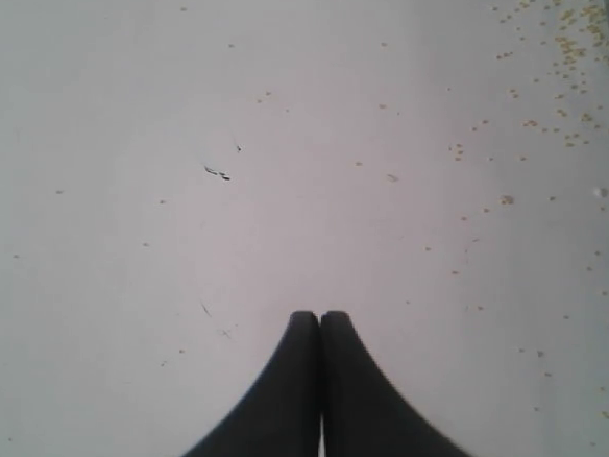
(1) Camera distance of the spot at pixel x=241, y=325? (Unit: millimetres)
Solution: 259
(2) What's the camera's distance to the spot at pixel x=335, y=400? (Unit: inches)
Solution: 3.2
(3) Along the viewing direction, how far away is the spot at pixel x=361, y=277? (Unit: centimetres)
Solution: 25.0
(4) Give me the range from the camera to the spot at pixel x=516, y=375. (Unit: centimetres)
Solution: 24.1
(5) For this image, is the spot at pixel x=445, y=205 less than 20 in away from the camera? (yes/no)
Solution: yes
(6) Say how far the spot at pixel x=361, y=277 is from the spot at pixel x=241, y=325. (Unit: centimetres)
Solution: 6.5
